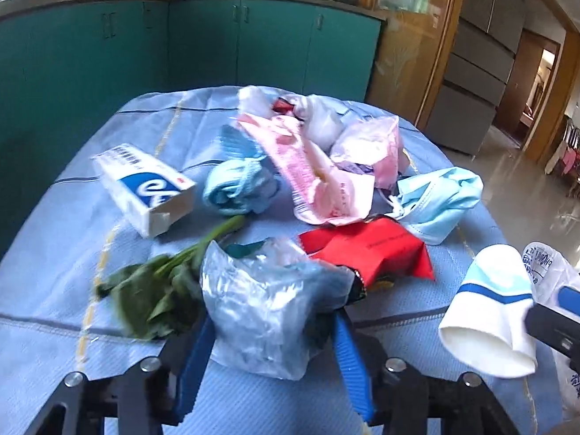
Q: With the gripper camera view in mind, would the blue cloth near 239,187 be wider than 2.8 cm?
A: Yes
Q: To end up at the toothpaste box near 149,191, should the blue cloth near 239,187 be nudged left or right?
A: left
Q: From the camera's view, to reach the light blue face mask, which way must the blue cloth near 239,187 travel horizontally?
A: right
